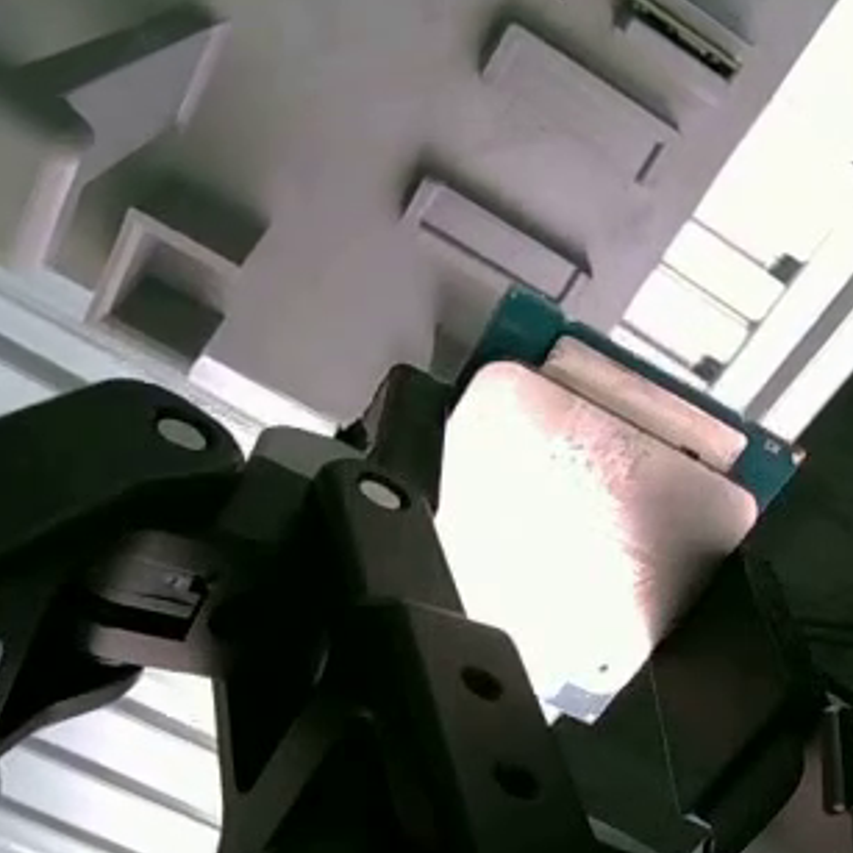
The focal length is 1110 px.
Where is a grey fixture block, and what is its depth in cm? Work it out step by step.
Location: (545, 81)
Endpoints: (495, 48), (659, 157)
Size in the image = √((659 − 495)² + (157 − 48)²) = 197 px
Real size ≈ 5.4 cm
Depth = focal length × real size ÷ size in the image = 1110 × 5.4 ÷ 197 = 30.4 cm
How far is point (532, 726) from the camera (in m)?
0.09
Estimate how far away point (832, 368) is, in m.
0.36
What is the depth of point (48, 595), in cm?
9.5
